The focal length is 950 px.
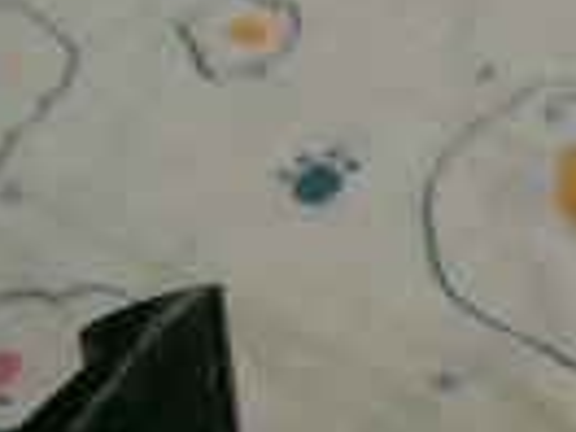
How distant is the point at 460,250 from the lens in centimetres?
17.4

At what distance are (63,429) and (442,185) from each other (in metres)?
0.122

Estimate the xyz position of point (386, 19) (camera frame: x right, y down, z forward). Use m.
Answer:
(0.023, -0.046, 0.228)

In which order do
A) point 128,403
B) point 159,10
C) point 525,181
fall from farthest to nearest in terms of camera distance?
1. point 159,10
2. point 525,181
3. point 128,403

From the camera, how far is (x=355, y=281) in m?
0.176

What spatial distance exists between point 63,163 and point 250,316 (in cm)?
6.5

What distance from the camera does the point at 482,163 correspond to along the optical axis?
7.39 inches

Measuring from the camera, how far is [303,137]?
206mm

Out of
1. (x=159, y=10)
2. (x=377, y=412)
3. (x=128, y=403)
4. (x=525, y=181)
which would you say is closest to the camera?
(x=128, y=403)

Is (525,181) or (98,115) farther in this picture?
(98,115)

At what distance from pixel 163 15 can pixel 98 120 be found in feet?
0.125

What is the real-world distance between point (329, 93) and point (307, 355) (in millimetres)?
70

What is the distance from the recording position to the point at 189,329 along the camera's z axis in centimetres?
9.7

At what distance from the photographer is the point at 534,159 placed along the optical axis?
0.185m

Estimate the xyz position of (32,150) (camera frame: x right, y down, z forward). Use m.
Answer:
(-0.053, -0.013, 0.225)

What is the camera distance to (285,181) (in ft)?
0.651

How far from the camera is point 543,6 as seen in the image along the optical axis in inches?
8.56

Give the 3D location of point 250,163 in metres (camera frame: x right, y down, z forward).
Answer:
(-0.007, -0.011, 0.205)

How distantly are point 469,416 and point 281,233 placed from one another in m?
0.057

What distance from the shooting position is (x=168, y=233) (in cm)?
19.7

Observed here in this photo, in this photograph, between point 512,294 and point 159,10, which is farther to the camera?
point 159,10
